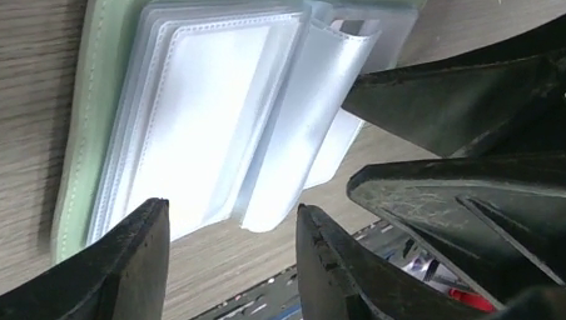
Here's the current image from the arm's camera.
**Question:** Which lies at a shorter distance from the camera: point (353, 123) or point (18, 270)?
[A] point (18, 270)
[B] point (353, 123)
**Answer:** [A]

**Question:** What's the range from the camera to point (180, 40)?
[A] 22.5 in
[B] 5.6 in
[C] 45.4 in
[D] 11.2 in
**Answer:** [B]

**Question:** Give an estimate of the distance between point (273, 190) and point (87, 153).
[A] 3.5 in
[B] 7.4 in
**Answer:** [A]

**Question:** Please tell me the depth of point (87, 153) as seen from the camera.
[A] 6.0 in
[B] 9.4 in
**Answer:** [A]

